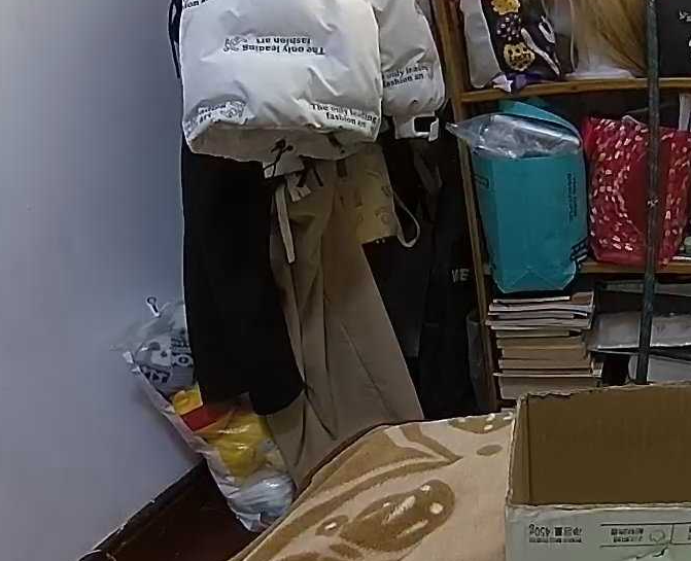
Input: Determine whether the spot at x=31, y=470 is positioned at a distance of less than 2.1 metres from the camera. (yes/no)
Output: yes
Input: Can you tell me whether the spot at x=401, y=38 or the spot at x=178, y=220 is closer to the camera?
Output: the spot at x=401, y=38
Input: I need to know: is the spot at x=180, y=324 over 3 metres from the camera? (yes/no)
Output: no
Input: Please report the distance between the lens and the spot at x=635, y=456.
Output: ~0.392 metres
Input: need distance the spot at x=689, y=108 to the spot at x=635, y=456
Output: ~0.778 metres
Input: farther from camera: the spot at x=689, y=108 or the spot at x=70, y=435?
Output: the spot at x=70, y=435
